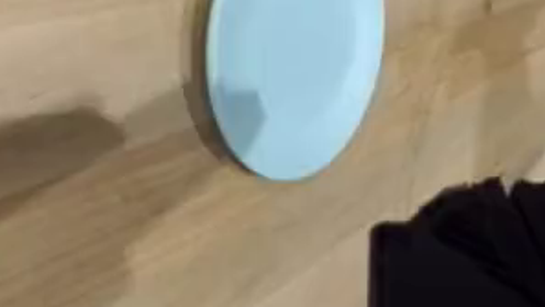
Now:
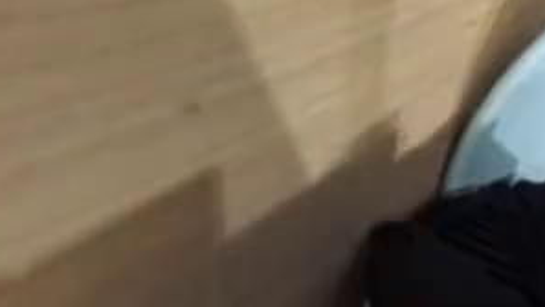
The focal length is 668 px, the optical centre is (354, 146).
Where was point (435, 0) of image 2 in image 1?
out of view
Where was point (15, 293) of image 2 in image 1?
out of view
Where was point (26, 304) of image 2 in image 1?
out of view
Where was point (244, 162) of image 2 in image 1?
out of view
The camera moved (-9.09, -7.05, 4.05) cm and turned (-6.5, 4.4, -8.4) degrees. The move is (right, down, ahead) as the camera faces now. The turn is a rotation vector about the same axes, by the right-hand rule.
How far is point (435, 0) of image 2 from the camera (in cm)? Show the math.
Match in image 1: out of view, so can't triangulate
Depth by eye ~ 13.9 cm
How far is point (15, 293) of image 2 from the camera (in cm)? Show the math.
Match in image 1: out of view, so can't triangulate
Depth by eye ~ 7.3 cm
